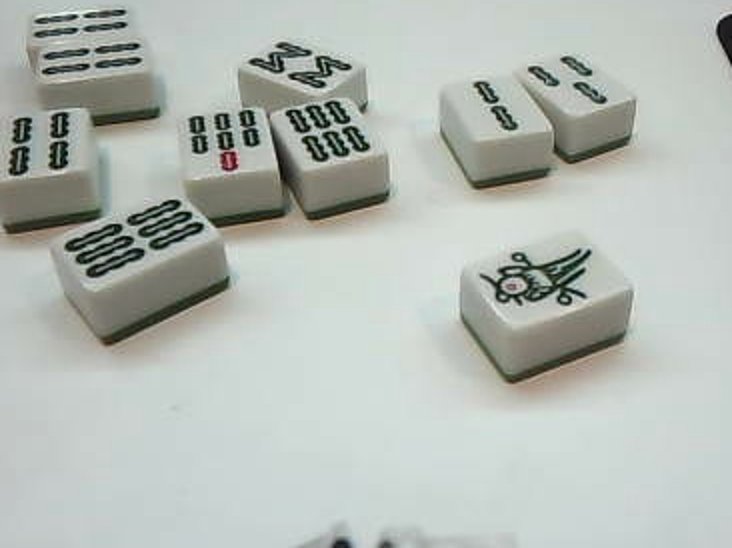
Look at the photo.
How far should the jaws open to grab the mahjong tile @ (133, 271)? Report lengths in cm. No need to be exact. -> 5 cm.
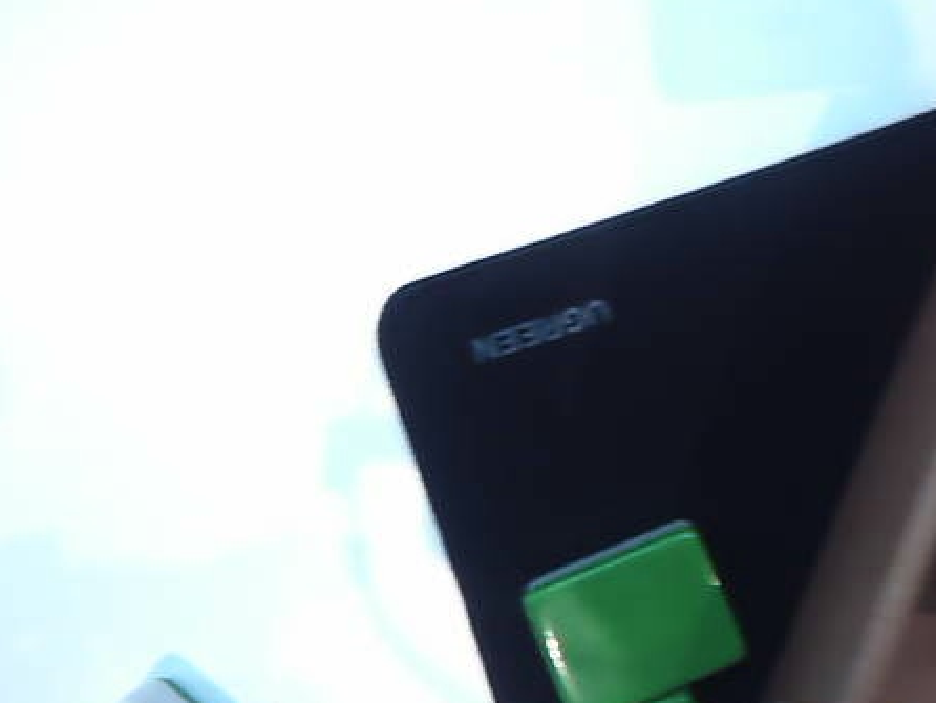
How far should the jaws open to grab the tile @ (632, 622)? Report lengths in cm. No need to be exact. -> 4 cm.
